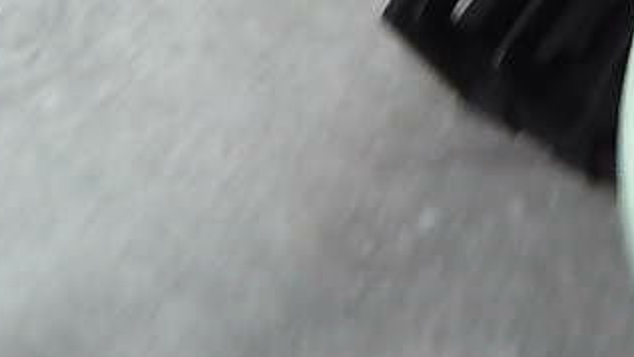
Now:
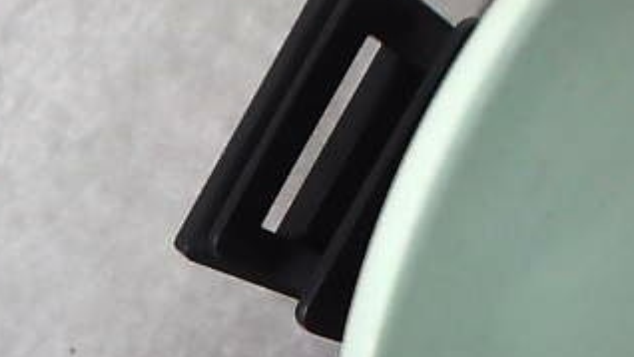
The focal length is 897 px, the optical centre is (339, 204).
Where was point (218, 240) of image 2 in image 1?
[420, 13]
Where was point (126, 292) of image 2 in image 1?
[282, 104]
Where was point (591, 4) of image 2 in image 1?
out of view
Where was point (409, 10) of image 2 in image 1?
out of view
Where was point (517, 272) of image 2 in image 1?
out of view
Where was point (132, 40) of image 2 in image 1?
out of view
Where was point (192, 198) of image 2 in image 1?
[351, 28]
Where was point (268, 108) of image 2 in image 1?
out of view
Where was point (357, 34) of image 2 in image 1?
out of view
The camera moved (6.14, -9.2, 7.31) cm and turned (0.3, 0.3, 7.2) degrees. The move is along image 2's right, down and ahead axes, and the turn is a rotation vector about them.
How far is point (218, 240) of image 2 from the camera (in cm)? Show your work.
Match in image 1: (420, 13)
Lens distortion: small
Corrected for the turn = (420, 13) rotated by (-0.3, -0.3, -7.2) degrees = (391, 10)
Shift in y = 10 − 240 = -230 px
Pixels from centre = 10 − 204 = -194 px
Depth = (focal length × move down − pixels from centre × move ahead) / shift = (897 × (-9.2) − (-194) × 7.31) / (-230) = (-8252.4 − (-1418.14)) / (-230) = -6834.26 / (-230) = 29.7 cm
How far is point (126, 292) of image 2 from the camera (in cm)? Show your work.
Match in image 1: (282, 104)
Lens distortion: small
Corrected for the turn = (282, 104) rotated by (-0.3, -0.3, -7.2) degrees = (266, 117)
Shift in y = 117 − 292 = -175 px
Pixels from centre = 117 − 204 = -87 px
Depth = (focal length × move down − pixels from centre × move ahead) / shift = (897 × (-9.2) − (-87) × 7.31) / (-175) = (-8252.4 − (-635.97)) / (-175) = -7616.43 / (-175) = 43.5 cm
